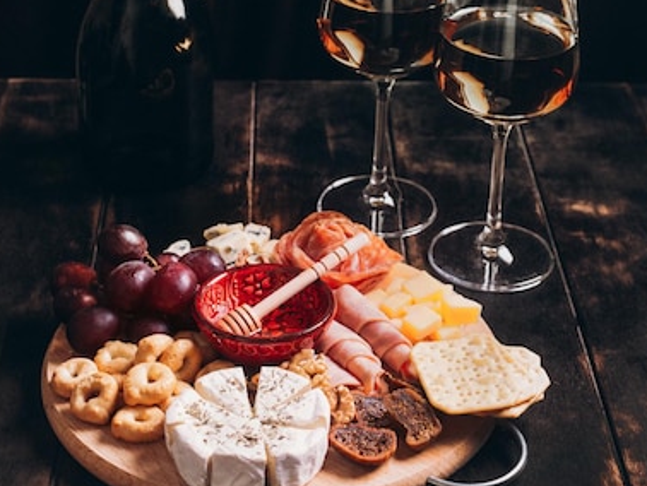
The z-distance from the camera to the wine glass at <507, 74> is 1.4 m.
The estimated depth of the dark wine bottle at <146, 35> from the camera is 1.5 m.
